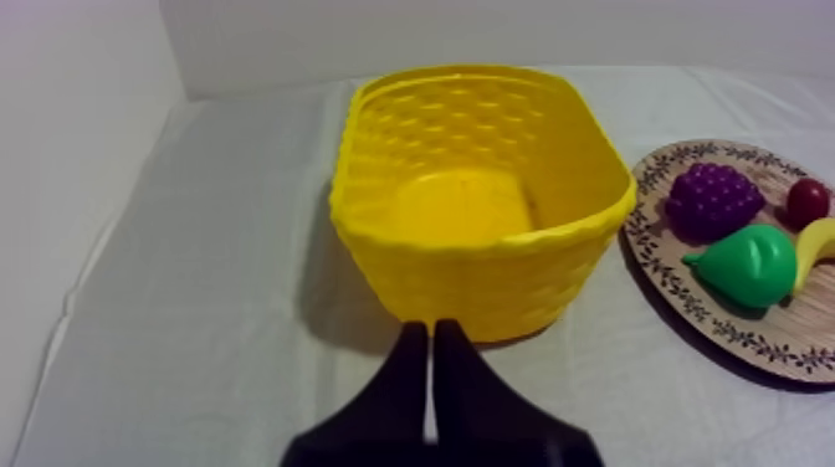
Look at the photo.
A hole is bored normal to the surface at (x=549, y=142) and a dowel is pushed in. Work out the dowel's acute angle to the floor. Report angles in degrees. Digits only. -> 15
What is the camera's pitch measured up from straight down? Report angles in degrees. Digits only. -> 47
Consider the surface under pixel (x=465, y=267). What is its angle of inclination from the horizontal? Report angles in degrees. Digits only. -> 89
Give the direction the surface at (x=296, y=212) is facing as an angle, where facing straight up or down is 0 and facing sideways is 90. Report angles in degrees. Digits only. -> 0
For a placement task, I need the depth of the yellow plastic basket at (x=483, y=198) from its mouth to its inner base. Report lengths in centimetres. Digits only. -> 11.1
